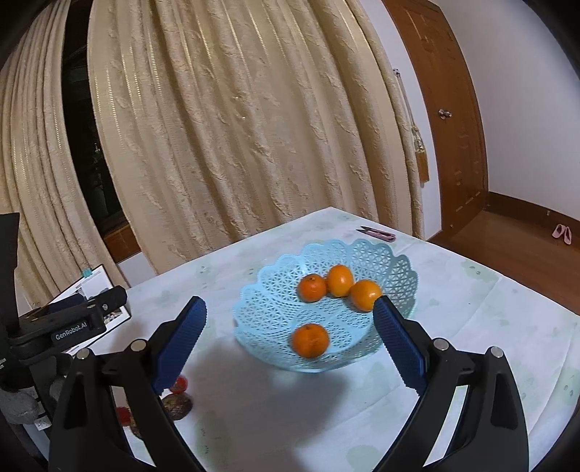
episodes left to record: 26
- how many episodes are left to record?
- 26 episodes
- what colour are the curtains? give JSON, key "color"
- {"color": "beige"}
- In this image, is pixel (107, 298) over 9.3 centimetres away from the camera?
- Yes
- Of the light blue lattice basket @ (363, 251) and the wooden door @ (446, 145), is the latter farther from the camera?
- Yes
- How far from the camera would you say pixel (142, 171) is?
- ~61.4 centimetres
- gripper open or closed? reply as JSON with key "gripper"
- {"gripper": "open"}
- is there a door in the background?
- yes, there is
